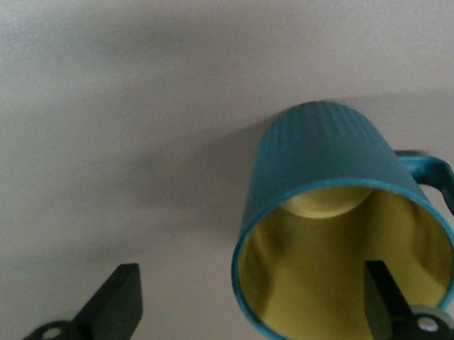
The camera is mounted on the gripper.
Left/right offset of the cup located at column 351, row 237 with respect to the end effector, in cm?
The sideways correction needed to align the end effector with the cup located at column 351, row 237 is 5.1 cm right.
How far does the hand need to go straight ahead to be even with the cup located at column 351, row 237, in cm?
To be level with the cup located at column 351, row 237, the gripper must still advance 5.6 cm.
